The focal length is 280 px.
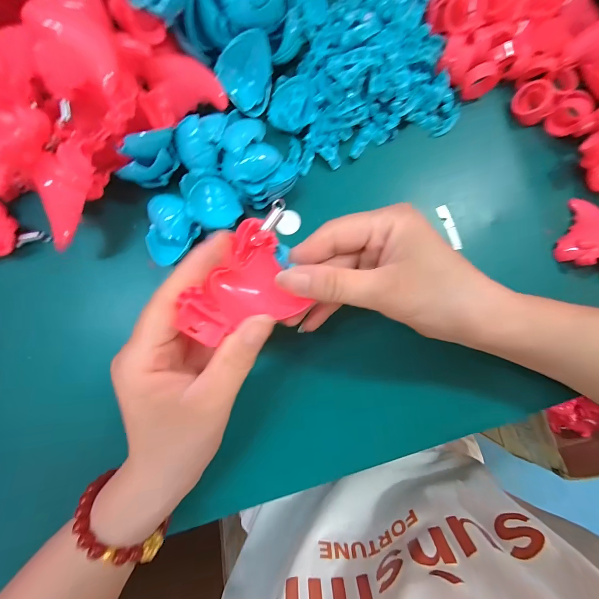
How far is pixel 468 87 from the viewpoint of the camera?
0.777 ft

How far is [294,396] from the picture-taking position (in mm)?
232

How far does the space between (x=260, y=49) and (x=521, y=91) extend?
8.61 inches

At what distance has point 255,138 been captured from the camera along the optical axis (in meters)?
0.215

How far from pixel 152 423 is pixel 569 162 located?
377 mm

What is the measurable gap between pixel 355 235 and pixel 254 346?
8.0 cm

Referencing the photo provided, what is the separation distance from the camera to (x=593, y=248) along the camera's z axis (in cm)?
22.3

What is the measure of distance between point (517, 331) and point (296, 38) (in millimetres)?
270

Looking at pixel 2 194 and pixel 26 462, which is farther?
pixel 26 462

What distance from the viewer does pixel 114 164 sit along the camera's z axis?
213 mm

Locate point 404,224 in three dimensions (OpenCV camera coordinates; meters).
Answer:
(0.055, -0.040, 0.150)

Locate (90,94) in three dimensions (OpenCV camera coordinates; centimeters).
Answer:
(-13.2, -12.9, 17.9)

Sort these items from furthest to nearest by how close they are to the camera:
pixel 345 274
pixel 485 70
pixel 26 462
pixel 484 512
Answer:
pixel 26 462 → pixel 485 70 → pixel 484 512 → pixel 345 274

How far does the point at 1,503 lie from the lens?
30.5cm

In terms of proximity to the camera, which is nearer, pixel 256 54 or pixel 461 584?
pixel 461 584

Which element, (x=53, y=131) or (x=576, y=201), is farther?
(x=576, y=201)

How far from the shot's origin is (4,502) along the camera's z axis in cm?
30.7

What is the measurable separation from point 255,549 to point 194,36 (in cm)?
44.2

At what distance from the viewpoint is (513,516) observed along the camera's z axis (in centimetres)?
19.3

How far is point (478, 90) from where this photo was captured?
24.1 centimetres

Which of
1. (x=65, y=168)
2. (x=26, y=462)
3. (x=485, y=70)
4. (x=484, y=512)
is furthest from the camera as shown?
(x=26, y=462)

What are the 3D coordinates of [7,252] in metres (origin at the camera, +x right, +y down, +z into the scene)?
(-0.224, -0.036, 0.218)

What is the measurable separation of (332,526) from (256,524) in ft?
0.332
